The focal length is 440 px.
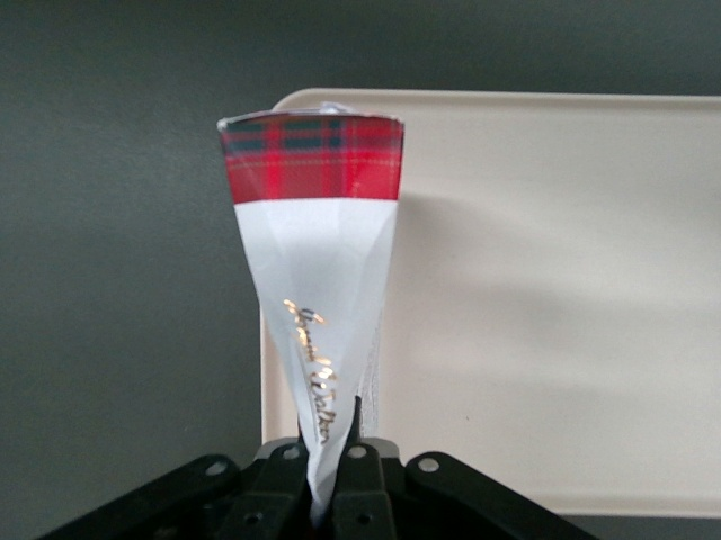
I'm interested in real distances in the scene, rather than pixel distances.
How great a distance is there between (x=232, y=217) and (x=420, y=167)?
12.4 cm

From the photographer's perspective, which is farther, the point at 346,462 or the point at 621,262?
the point at 621,262

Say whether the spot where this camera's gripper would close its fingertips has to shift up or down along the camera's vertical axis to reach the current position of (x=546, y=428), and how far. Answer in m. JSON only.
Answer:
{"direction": "down", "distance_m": 0.051}

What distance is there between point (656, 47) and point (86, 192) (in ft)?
1.206

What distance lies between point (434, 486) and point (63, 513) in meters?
0.332

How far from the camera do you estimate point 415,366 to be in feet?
0.950

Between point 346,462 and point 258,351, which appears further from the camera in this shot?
point 258,351

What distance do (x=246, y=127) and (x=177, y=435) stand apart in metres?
0.262

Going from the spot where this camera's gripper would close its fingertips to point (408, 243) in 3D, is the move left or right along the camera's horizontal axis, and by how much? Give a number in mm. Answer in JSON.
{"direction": "right", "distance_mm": 41}

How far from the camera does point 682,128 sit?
27.0 centimetres

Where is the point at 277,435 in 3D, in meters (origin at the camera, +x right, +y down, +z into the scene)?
(-0.058, 0.108, 0.293)

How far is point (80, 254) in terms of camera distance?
28.5 cm

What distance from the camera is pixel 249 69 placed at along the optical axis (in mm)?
269

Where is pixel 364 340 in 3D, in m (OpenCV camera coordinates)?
(0.000, 0.016, 0.112)

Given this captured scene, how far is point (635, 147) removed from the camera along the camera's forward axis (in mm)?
271

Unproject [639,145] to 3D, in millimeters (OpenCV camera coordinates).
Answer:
(172, -81, 271)

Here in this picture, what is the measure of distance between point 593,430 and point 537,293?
0.338ft

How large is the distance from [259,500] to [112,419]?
26.4 cm

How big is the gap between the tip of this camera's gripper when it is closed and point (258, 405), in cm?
15.0

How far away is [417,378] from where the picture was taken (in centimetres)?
29.0

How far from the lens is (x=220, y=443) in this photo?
300 mm

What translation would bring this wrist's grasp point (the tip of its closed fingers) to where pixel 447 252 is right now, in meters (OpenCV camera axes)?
(0.066, -0.067, 0.117)

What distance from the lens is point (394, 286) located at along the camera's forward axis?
0.283 metres

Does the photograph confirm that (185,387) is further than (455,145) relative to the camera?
Yes

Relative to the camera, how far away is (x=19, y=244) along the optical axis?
285 millimetres
